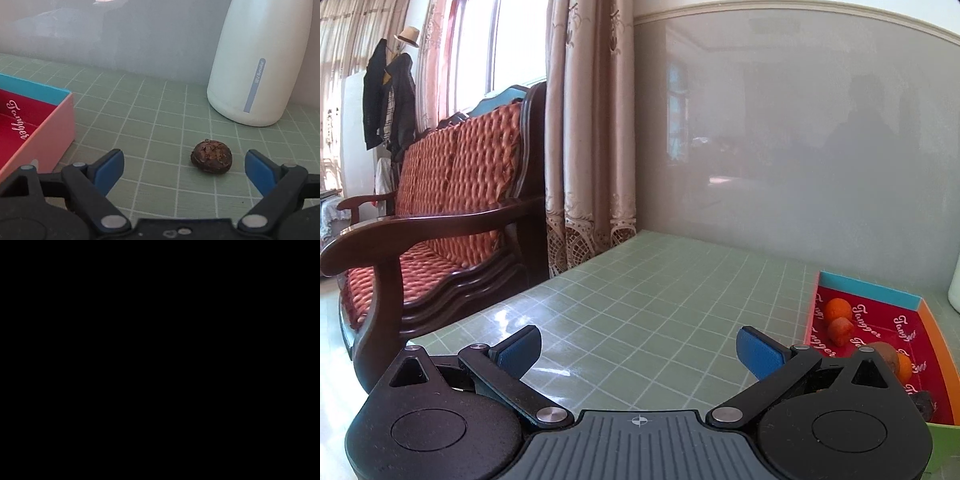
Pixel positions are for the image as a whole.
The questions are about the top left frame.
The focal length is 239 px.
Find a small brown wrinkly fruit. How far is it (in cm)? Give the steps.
Pixel: (211, 158)
Edge pixels: (191, 152), (232, 160)
Size in pixels = √((232 - 191)² + (160 - 152)²) = 42 px
Physical size ≈ 4.1 cm
Distance = focal length × physical size / size in pixels = 239 × 4.1 / 42 = 23.3 cm
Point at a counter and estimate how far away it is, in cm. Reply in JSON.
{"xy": [158, 122], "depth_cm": 28.8}
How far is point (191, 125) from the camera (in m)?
0.296
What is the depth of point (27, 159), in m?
0.136
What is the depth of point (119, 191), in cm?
18.6
